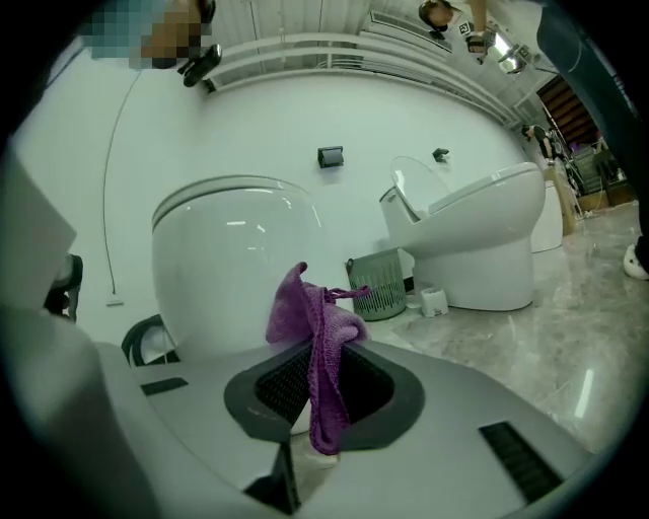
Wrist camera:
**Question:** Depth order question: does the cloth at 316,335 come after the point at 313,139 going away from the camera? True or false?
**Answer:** False.

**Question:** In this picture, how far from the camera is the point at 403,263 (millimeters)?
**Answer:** 1024

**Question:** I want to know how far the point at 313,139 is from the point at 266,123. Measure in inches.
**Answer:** 19.4

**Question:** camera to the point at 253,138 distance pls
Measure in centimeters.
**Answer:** 102.7

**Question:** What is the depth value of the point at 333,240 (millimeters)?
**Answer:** 1006

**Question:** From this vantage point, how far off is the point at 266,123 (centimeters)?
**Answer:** 105.2

